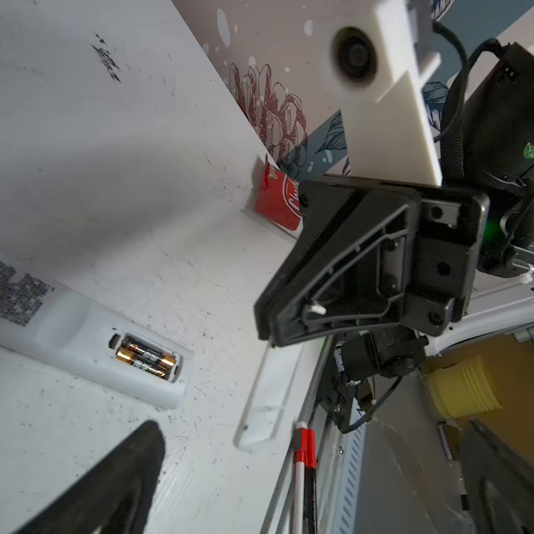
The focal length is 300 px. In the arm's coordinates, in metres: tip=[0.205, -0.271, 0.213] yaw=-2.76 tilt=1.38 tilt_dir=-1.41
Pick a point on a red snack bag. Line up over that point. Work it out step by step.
Red snack bag: at (277, 204)
Where the gripper would land: (55, 521)
Gap right in the picture ≈ 0.105 m
Gap up in the picture ≈ 0.394 m
Picture right, in the arm's axes = (cos(yaw), sin(yaw)) = (cos(-2.76), sin(-2.76)) = (-0.928, -0.372)
Picture up, in the arm's axes = (-sin(yaw), cos(yaw)) = (0.372, -0.928)
Move = gap right × picture right + gap up × picture up = 0.105 × (-0.928, -0.372) + 0.394 × (0.372, -0.928) = (0.049, -0.405) m
Goal = tip + move = (0.205, -0.271) + (0.049, -0.405) = (0.254, -0.676) m
Distance to move = √(0.049² + (-0.405)²) = 0.408 m
Lined up before the move (within 0.02 m)? 0.408 ≥ 0.02, so no
